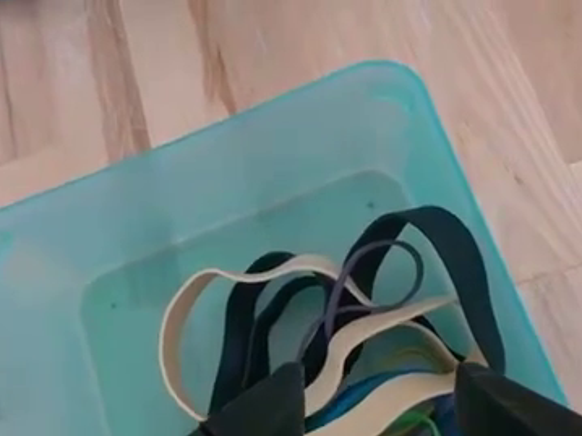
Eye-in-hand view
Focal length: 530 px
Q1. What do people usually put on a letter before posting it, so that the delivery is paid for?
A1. A postage stamp

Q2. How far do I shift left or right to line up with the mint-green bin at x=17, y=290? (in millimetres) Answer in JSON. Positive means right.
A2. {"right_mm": -164}

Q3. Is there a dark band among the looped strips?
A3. Yes, there is at least one dark band among them.

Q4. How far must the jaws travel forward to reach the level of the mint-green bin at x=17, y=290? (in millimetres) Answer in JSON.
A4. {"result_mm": 146}

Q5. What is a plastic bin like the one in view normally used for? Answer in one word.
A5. Storage

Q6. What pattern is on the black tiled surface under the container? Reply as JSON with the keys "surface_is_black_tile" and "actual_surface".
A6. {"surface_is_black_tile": false, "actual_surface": "light brown wood or wood-look surface with visible grain"}

